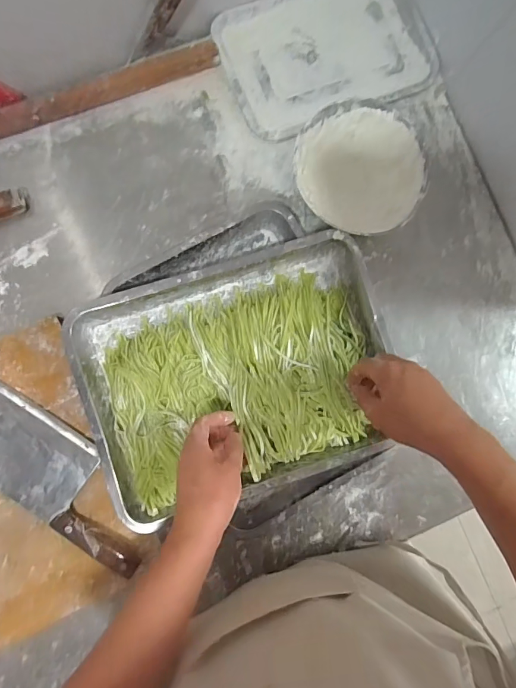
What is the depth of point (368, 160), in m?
0.568
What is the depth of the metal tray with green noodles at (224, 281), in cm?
54.6
